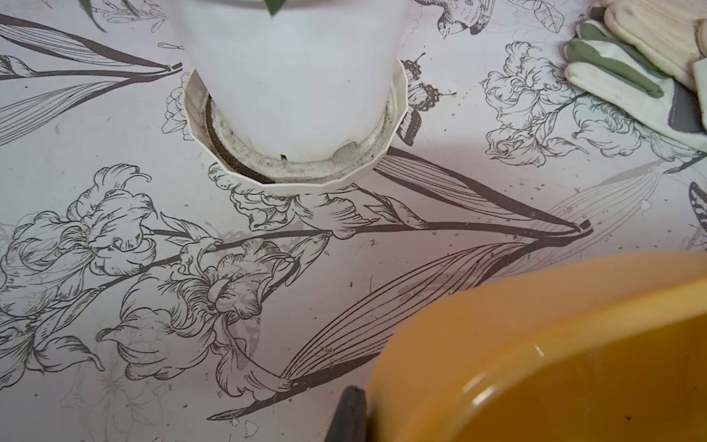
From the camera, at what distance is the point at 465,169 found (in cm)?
25.4

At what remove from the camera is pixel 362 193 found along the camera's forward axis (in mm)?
246

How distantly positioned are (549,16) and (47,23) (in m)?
0.463

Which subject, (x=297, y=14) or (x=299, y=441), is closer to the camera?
(x=297, y=14)

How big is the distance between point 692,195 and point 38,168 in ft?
1.607

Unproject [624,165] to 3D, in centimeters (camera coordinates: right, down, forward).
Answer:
(22.0, -4.2, 25.5)

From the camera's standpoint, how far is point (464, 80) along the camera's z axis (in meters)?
0.288

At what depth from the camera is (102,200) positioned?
245 millimetres

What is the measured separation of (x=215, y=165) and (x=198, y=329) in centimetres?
10.9

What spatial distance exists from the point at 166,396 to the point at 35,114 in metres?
0.229

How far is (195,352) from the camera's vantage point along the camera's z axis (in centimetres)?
20.7

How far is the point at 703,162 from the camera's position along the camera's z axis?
0.256 m

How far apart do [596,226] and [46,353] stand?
14.29 inches

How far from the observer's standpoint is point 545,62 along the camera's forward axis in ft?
0.975

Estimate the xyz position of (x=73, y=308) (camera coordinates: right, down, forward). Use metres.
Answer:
(-0.168, 0.050, 0.217)

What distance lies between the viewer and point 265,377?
0.201m

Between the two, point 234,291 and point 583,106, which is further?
point 583,106

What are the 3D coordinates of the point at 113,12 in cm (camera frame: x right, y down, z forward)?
(-21.4, -17.6, 31.6)

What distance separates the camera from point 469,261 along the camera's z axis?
0.226 meters

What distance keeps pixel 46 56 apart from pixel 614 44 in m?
0.484

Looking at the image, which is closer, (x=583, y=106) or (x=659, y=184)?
(x=659, y=184)

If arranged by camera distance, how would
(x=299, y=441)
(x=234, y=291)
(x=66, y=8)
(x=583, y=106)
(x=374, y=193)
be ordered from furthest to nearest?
1. (x=66, y=8)
2. (x=583, y=106)
3. (x=374, y=193)
4. (x=234, y=291)
5. (x=299, y=441)

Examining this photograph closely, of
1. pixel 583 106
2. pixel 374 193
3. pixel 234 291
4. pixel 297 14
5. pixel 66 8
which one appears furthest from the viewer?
pixel 66 8
